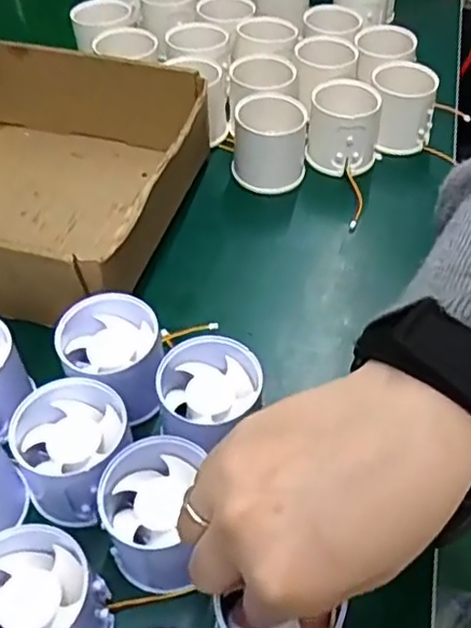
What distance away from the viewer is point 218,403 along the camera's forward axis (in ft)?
1.085

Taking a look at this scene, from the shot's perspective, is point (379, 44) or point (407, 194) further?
point (379, 44)

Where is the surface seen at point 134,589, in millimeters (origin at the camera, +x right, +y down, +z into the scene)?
(-46, 127, 308)

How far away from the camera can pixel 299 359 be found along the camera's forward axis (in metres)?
0.394

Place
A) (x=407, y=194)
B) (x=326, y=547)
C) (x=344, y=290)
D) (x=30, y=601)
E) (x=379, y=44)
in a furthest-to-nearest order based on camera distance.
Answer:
1. (x=379, y=44)
2. (x=407, y=194)
3. (x=344, y=290)
4. (x=30, y=601)
5. (x=326, y=547)

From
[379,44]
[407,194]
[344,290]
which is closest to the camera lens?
[344,290]

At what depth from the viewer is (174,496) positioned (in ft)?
0.973

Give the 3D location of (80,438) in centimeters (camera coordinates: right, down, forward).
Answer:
(-7.3, 5.9, 31.9)

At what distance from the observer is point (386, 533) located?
0.198 meters

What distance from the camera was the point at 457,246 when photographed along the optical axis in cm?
24.7

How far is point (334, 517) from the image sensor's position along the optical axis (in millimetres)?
198

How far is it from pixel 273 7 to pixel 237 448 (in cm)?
54.0

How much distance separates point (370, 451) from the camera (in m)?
0.201

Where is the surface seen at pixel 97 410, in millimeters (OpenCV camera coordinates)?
(-66, 47, 325)

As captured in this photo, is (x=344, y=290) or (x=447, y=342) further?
(x=344, y=290)

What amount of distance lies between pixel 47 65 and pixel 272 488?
409 millimetres

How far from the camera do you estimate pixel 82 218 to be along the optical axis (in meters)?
0.470

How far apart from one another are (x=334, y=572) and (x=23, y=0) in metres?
1.391

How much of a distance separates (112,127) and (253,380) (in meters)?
0.283

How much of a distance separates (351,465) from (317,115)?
346 mm

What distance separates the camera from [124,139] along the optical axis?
532mm

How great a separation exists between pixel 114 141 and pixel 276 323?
0.726 ft

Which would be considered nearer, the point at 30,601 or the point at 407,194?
the point at 30,601
